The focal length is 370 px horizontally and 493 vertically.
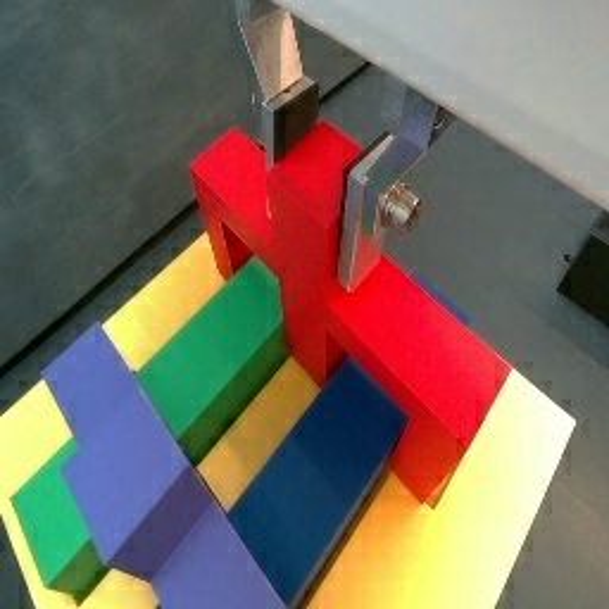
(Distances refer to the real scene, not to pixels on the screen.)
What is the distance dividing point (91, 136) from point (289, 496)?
0.276 meters

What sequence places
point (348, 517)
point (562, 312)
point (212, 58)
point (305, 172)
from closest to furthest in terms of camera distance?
point (305, 172) < point (348, 517) < point (562, 312) < point (212, 58)

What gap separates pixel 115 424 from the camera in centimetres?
12.3

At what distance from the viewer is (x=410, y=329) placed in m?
0.143

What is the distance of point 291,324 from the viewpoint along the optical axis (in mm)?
189

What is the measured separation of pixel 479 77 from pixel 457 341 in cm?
9.1

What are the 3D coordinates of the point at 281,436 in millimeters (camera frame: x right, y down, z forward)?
(-8, 51, 197)

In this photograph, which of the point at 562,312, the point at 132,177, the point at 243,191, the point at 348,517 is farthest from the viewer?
the point at 132,177

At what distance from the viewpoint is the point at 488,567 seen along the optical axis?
165mm

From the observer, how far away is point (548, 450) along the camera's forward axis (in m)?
0.186

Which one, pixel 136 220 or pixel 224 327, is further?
pixel 136 220

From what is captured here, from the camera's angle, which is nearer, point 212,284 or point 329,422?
point 329,422

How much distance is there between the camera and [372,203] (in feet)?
0.367

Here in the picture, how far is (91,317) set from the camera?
304 millimetres

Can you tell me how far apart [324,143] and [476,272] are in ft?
0.716

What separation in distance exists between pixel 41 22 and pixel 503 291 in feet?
1.289

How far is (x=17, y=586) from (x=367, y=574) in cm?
20.5

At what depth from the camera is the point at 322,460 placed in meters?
0.161

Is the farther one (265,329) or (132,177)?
(132,177)

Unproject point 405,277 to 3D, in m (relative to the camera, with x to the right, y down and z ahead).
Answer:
(0.045, -0.009, 0.155)

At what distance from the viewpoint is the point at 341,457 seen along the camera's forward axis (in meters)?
0.161

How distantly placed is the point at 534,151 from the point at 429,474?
118 millimetres

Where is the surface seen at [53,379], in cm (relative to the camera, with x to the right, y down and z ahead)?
(-11.0, 2.4, 16.6)
